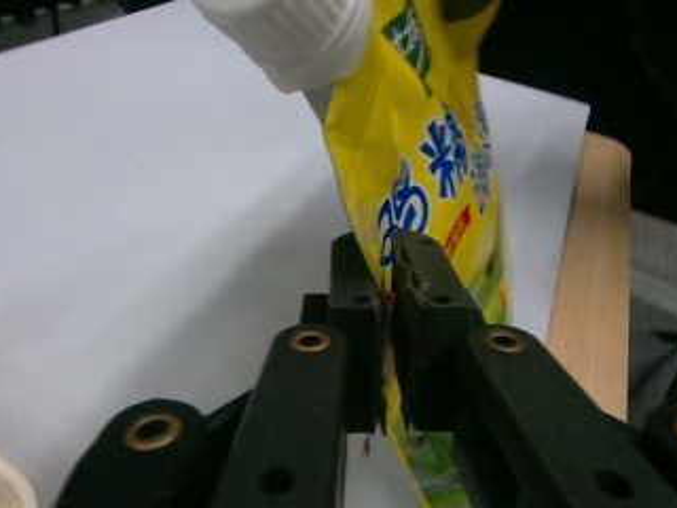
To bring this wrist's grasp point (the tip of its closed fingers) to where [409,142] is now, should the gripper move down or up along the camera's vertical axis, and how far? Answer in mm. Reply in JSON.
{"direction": "up", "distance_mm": 34}

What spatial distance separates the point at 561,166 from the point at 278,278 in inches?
10.51

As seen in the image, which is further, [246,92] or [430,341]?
[246,92]

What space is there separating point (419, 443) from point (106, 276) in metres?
0.196

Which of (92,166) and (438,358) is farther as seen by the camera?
(92,166)

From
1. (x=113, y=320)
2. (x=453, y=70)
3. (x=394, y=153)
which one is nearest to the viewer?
(x=394, y=153)

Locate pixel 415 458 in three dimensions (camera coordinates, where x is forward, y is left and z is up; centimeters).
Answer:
(11.3, -1.9, -5.0)

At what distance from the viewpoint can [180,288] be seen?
240mm

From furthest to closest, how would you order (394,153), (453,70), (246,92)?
(246,92) > (453,70) > (394,153)

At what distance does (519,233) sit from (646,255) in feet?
4.085

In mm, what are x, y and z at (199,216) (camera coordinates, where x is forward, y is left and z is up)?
(283, 85, 23)

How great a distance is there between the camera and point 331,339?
75 millimetres

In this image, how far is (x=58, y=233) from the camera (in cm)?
25.9

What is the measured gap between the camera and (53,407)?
7.39 inches

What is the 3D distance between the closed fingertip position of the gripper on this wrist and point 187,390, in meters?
0.126

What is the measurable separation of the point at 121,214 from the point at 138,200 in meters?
0.017

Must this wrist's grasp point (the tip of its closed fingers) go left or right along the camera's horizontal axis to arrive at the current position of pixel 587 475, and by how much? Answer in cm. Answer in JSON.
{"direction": "right", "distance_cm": 1.7}

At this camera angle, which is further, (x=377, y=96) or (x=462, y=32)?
(x=462, y=32)

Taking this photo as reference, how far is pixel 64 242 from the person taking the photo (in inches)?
10.02

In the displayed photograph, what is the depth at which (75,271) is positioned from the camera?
241 mm

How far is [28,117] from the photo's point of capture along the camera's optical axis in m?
0.341

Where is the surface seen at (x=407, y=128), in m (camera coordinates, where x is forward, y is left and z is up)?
(0.107, -0.016, 0.029)

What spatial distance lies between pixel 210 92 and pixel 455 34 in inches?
12.04

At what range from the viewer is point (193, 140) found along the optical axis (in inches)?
13.48

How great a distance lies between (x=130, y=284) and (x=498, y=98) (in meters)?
0.389

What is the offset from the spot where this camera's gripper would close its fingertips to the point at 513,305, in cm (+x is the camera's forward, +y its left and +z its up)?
(14.6, -8.9, -2.2)

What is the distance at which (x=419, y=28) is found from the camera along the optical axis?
0.369ft
